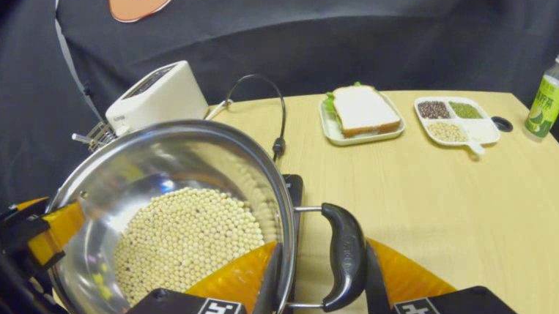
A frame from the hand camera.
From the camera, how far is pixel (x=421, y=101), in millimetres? The depth is 413 mm.
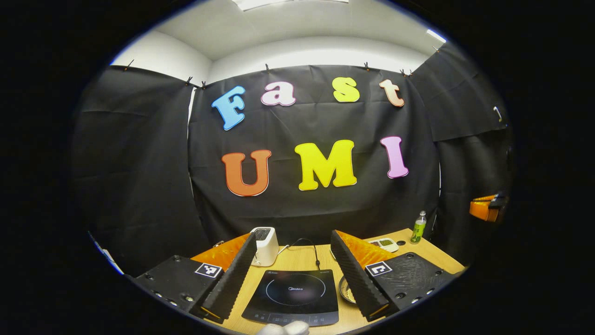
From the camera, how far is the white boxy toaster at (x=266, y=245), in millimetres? The depth is 531 mm.
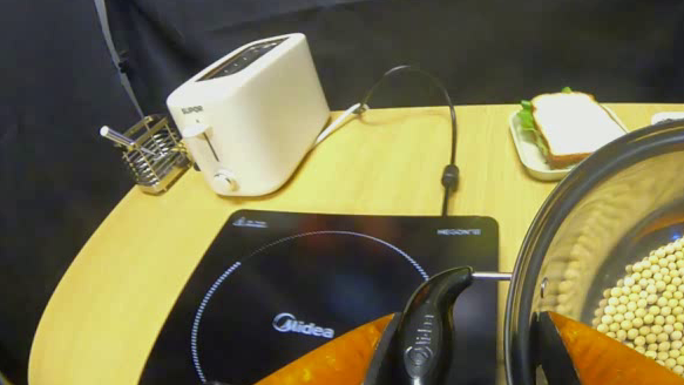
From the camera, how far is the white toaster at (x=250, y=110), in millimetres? The depth is 411 mm.
